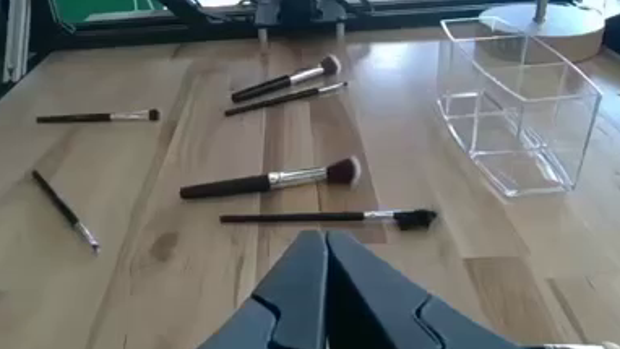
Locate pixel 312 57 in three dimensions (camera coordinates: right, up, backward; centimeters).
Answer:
(0.2, 14.6, -65.8)

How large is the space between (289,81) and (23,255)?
0.327m

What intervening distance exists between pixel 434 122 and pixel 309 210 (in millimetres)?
176

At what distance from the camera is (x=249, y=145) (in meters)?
0.476

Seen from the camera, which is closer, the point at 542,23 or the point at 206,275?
the point at 206,275

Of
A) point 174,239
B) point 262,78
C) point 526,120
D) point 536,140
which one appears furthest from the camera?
point 262,78

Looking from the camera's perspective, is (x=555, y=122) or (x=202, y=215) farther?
(x=555, y=122)

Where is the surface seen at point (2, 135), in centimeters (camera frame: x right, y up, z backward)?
(-30.9, 3.9, -50.9)

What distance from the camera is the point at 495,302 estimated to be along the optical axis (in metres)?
0.311

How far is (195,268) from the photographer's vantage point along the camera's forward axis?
0.341 metres

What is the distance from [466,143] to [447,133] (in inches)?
0.91

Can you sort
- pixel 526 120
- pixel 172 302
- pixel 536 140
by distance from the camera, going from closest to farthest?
pixel 172 302 → pixel 536 140 → pixel 526 120

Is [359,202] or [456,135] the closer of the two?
[359,202]

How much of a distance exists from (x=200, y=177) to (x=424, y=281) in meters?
0.203

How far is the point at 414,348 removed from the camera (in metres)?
0.062

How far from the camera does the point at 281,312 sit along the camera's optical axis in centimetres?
7.0

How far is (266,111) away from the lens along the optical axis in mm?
533

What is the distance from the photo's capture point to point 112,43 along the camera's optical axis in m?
0.723

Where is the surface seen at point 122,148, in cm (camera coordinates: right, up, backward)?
(-17.4, 2.4, -47.8)

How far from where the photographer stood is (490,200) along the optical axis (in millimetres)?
395

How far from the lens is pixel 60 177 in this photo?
441mm

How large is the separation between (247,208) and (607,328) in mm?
237

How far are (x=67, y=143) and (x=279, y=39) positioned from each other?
0.334 m
